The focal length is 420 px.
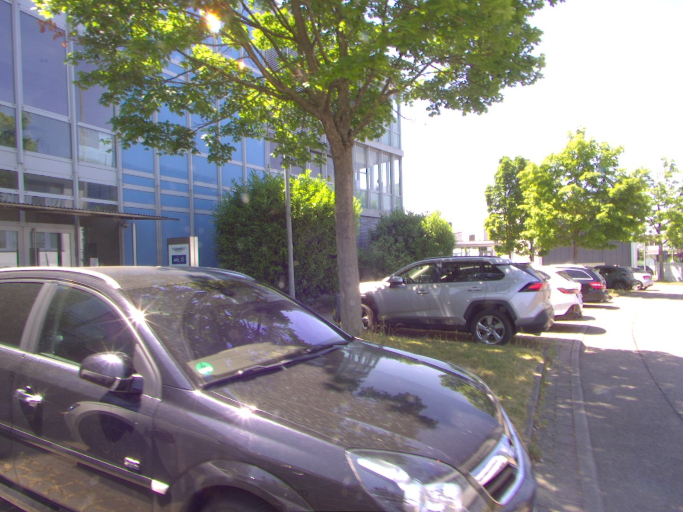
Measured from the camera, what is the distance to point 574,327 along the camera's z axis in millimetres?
10293

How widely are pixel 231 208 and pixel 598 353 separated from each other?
9.57 meters

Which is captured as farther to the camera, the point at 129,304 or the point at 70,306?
the point at 70,306

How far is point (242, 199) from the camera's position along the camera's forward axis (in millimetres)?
12248

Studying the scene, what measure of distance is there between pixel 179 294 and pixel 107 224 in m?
11.0

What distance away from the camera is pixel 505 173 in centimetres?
2735

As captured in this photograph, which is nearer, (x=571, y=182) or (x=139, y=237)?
(x=139, y=237)

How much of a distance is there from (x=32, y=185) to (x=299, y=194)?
7034mm

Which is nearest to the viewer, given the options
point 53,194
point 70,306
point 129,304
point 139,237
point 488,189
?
point 129,304

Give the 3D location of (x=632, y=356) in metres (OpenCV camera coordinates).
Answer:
(5.01, 1.68, 7.24)

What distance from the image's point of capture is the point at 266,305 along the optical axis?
2718 millimetres

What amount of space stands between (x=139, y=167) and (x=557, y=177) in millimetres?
20237

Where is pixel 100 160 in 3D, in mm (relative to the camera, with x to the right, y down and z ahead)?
(-6476, -2453, 11230)

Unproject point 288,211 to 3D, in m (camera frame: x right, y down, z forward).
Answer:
(-1.41, -1.13, 11.08)

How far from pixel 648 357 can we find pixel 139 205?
1257 cm

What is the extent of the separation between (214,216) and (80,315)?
10.0 metres

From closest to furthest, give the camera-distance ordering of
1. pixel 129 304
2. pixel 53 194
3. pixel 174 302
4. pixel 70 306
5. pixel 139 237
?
pixel 129 304
pixel 174 302
pixel 70 306
pixel 53 194
pixel 139 237

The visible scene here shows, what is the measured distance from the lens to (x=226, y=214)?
12.4m

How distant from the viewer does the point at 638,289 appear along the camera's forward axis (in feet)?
84.4

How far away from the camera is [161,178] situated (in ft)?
41.8

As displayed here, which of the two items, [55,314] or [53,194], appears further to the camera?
[53,194]

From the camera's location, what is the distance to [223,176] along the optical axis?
14828mm

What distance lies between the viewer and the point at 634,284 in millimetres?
24194
